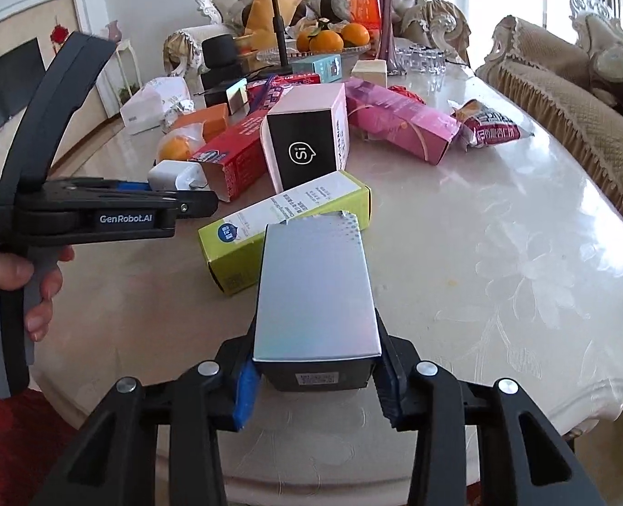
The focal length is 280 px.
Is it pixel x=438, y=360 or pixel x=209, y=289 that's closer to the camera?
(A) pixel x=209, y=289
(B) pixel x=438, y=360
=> B
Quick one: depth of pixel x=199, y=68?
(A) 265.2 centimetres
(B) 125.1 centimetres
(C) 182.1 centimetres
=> B
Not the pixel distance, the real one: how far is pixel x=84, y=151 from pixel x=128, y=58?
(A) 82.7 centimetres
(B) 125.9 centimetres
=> B
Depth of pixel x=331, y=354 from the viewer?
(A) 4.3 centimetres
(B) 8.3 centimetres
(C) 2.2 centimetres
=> B
